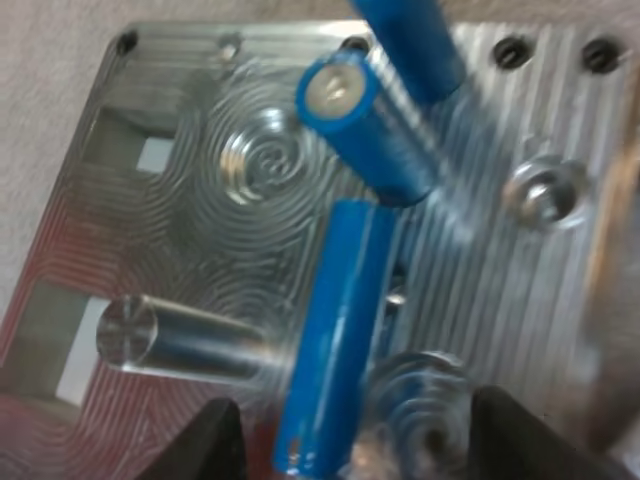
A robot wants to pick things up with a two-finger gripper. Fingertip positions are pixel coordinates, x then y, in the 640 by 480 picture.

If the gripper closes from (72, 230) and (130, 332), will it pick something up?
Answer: No

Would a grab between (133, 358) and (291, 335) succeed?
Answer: Yes

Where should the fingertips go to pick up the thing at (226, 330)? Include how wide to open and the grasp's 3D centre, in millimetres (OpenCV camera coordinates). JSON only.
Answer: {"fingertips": [[186, 427], [228, 275]], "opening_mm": 39, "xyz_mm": [-31, 25, 155]}

